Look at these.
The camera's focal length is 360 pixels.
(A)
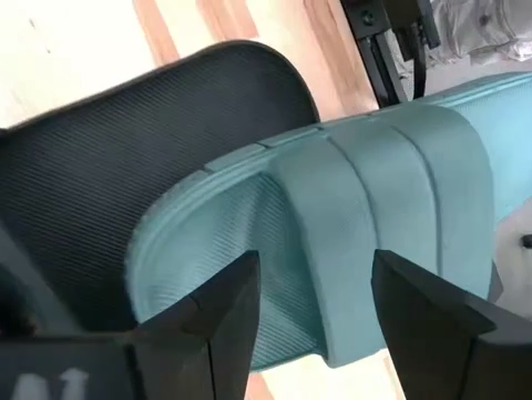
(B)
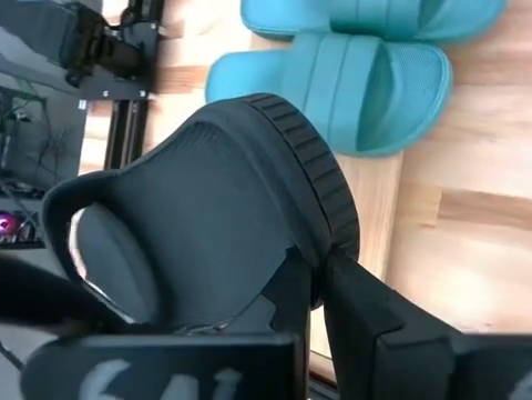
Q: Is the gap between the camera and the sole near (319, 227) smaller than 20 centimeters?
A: yes
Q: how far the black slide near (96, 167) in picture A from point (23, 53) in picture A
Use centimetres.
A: 6.3
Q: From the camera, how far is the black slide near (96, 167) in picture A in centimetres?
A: 13.6
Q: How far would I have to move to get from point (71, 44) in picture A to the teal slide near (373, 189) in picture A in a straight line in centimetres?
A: 14.0
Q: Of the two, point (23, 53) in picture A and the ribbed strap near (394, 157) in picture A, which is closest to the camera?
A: ribbed strap near (394, 157) in picture A
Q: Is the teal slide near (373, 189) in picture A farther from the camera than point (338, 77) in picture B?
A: no
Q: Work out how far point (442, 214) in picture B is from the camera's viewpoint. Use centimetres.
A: 32.8
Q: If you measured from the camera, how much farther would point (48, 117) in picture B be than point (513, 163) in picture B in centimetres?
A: 179.7
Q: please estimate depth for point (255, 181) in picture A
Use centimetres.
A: 12.7
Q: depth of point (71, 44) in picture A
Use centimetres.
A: 15.8
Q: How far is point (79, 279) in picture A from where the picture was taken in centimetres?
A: 12.6
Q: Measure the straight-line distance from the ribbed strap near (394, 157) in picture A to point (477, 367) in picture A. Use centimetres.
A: 8.3
